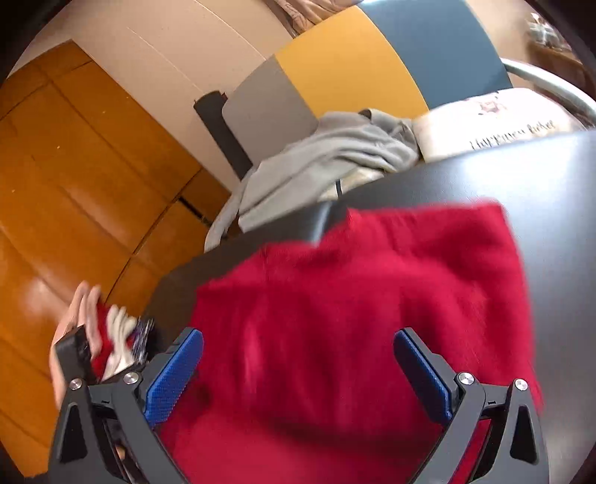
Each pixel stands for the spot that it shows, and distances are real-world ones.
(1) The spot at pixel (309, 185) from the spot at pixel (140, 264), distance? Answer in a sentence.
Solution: The distance from the spot at pixel (309, 185) to the spot at pixel (140, 264) is 933 millimetres.
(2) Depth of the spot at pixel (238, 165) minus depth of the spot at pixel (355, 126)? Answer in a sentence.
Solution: The difference in camera distance, the spot at pixel (238, 165) minus the spot at pixel (355, 126), is 489 millimetres.
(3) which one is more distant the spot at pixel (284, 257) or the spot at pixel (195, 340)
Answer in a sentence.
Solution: Between the spot at pixel (284, 257) and the spot at pixel (195, 340), the more distant from the lens is the spot at pixel (284, 257).
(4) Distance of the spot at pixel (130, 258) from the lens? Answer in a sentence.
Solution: The z-distance from the camera to the spot at pixel (130, 258) is 925 millimetres.
